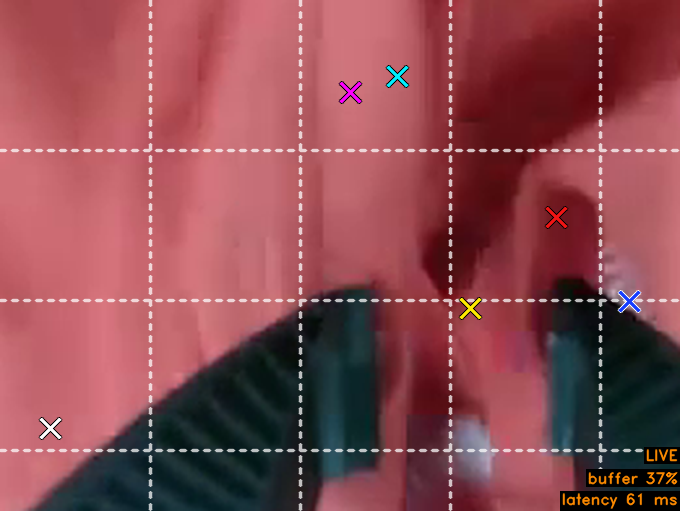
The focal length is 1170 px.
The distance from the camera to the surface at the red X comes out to 135 mm.
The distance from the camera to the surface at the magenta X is 130 mm.
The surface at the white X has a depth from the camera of 159 mm.
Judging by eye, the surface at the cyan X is 129 mm from the camera.
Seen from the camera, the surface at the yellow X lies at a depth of 142 mm.
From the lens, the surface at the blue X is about 139 mm away.
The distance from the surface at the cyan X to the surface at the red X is 25 mm.
